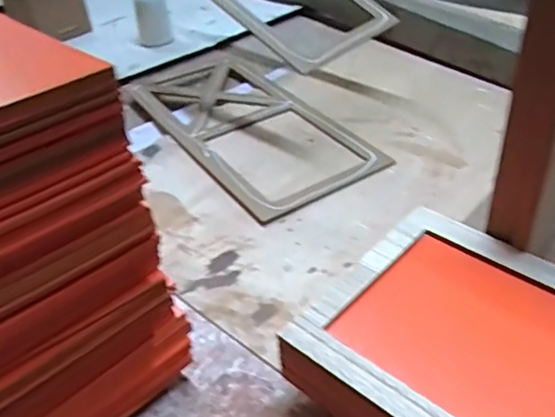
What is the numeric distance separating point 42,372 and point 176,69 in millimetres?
747

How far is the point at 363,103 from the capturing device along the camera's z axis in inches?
34.07

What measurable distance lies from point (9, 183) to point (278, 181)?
1.429 ft

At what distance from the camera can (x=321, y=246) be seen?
0.59 m

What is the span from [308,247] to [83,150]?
12.80 inches

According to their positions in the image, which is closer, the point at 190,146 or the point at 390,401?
the point at 390,401

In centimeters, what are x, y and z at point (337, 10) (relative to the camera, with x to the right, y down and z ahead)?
(12.3, -40.6, 115.0)

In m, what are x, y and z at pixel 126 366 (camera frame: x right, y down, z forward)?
(-0.109, 0.114, 0.404)

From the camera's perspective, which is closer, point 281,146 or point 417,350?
point 417,350

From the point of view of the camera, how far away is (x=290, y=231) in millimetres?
609

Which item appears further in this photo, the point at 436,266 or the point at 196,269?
the point at 196,269

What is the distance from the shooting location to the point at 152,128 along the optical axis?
2.644ft

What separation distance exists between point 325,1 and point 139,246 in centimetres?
90.4

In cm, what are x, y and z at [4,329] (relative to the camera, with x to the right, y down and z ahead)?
(-15.2, 6.8, 31.2)

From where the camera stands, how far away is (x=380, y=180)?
2.223ft

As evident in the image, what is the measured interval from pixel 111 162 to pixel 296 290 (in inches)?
10.81

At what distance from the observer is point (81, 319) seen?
1.163ft

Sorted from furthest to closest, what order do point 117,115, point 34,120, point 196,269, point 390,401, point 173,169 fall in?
point 173,169 > point 196,269 > point 390,401 > point 117,115 > point 34,120

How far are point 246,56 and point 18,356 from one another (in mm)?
745

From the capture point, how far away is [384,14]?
77.1 cm

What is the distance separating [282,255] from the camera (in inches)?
22.76

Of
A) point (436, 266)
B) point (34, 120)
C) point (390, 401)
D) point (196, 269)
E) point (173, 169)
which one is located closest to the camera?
point (34, 120)

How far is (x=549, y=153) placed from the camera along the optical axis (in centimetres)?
41.1
